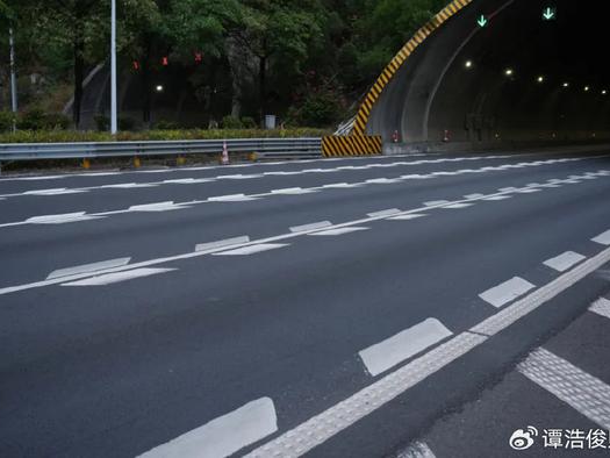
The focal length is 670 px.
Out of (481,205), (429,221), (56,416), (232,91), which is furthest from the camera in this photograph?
(232,91)

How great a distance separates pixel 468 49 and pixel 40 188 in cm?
2652

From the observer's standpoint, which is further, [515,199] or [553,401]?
[515,199]

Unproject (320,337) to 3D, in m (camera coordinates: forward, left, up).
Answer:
(5.15, -0.12, -0.84)

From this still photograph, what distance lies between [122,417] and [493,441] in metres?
2.00

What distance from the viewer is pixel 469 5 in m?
30.6

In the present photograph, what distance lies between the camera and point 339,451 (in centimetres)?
332

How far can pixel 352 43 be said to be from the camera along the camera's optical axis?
60915 millimetres

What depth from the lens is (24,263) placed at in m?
7.66

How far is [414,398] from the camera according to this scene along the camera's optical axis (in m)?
4.02

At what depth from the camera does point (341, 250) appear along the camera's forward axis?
880 centimetres

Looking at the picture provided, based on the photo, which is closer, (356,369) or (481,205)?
(356,369)

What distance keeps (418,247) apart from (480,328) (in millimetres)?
3735

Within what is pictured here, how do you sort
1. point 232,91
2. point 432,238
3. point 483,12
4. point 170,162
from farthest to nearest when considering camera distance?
point 232,91 → point 483,12 → point 170,162 → point 432,238

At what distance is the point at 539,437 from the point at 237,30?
151ft

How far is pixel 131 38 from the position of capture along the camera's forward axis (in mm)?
32907

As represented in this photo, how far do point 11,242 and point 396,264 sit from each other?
5.21 meters

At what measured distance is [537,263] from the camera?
8262mm

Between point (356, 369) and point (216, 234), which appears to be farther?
point (216, 234)

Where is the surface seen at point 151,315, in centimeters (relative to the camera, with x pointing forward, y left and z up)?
(563, 130, -73)

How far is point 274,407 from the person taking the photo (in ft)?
12.6

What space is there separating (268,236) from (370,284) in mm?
3137

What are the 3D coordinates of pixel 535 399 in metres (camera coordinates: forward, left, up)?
(4.06, -1.39, -1.03)
